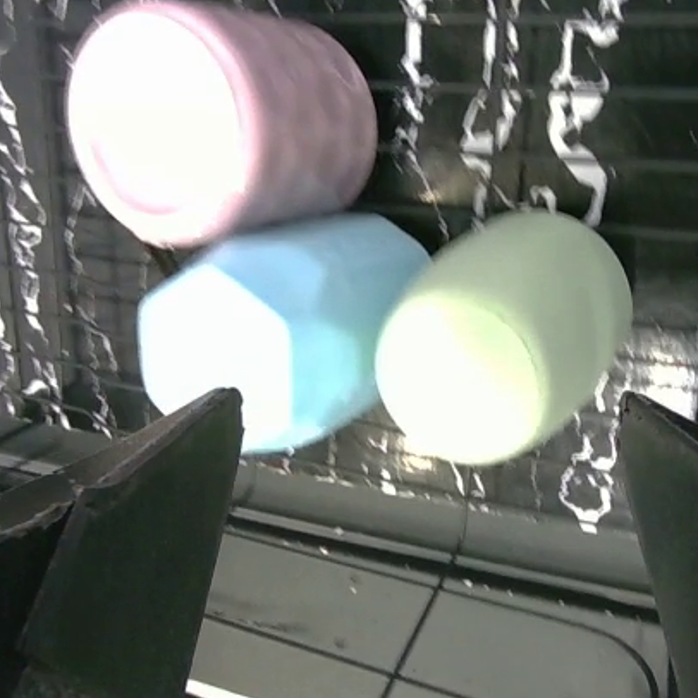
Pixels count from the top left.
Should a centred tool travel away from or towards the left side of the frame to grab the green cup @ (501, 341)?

away from

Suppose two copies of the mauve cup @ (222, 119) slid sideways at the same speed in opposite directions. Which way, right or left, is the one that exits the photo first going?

left

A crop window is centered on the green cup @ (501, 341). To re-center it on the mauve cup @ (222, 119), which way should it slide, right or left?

left

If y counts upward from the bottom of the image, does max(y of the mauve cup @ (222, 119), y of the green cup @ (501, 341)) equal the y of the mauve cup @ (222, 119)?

yes

